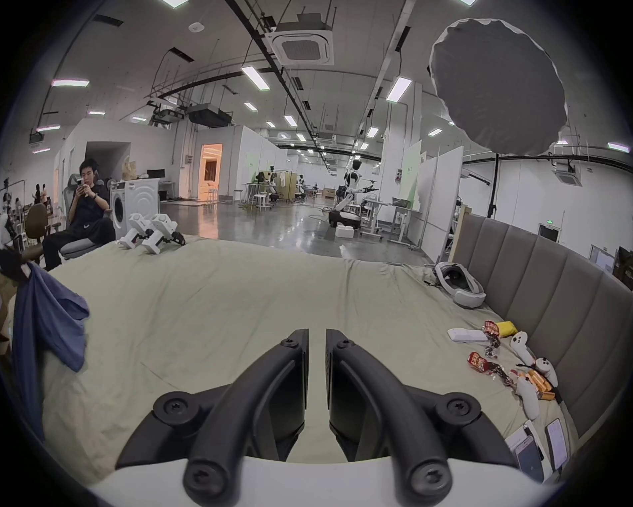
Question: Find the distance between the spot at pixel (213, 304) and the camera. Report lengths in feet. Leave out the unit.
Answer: 1.5

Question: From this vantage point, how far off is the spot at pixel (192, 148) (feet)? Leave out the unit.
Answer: 18.5

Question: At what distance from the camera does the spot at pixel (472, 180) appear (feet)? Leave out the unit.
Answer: 20.9

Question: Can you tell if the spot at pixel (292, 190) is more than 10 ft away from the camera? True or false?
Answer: true

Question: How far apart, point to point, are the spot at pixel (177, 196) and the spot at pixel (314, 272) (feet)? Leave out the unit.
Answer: 24.6

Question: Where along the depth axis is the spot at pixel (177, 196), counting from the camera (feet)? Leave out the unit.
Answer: 18.6

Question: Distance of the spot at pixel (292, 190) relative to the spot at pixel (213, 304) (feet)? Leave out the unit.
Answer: 22.2

